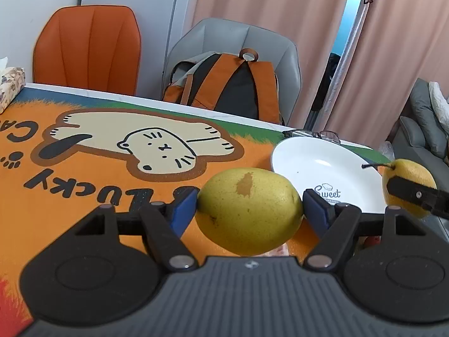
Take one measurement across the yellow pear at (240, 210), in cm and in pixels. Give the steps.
Real span ≈ 6.1 cm
Endpoints: (197, 206), (302, 217)
Span in pixels = √((302 - 197)² + (217 - 206)²) = 106 px
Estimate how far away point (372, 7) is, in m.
1.264
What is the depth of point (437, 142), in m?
1.518
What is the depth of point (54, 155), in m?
0.249
